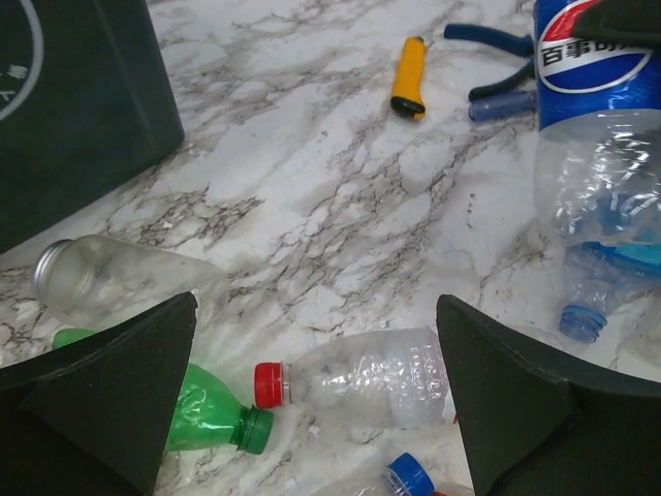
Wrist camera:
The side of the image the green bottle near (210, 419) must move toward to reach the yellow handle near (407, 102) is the right.
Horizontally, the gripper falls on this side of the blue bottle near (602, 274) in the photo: left
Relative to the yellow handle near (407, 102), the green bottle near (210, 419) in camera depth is closer.
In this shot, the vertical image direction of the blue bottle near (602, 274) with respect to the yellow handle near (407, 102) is down.
